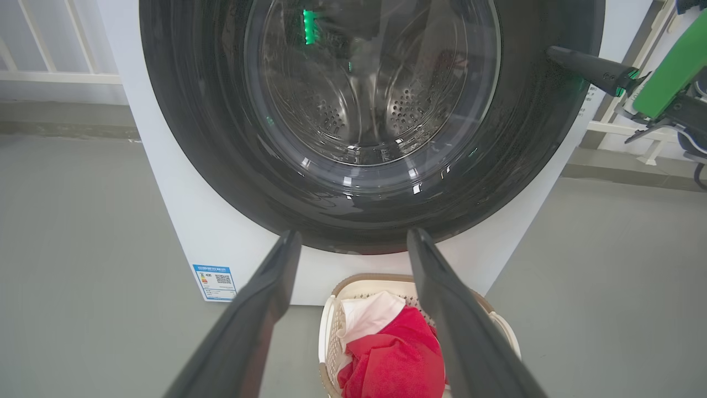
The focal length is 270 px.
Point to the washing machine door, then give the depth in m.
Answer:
(221, 137), 0.324 m

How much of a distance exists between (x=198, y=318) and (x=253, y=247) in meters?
0.229

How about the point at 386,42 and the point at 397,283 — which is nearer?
the point at 386,42

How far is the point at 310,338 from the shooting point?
1.747 feet

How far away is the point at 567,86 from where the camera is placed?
0.284 metres

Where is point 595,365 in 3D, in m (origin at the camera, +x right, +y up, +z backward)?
(0.495, -0.353, -0.521)

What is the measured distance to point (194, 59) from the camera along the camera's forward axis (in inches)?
10.95

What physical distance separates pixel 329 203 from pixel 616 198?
1.343 metres

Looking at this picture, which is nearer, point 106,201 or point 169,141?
point 169,141

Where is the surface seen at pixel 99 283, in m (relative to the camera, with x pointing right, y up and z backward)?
(-0.572, -0.204, -0.580)

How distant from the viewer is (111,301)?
55.2cm

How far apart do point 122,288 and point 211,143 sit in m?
0.506

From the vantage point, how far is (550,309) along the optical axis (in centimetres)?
63.2

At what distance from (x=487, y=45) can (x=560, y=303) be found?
67.0 centimetres

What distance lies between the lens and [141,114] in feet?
1.079

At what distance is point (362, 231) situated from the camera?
0.403 metres

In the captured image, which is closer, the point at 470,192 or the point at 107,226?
the point at 470,192

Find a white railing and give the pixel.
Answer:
(54, 71)

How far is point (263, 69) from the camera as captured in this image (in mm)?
321
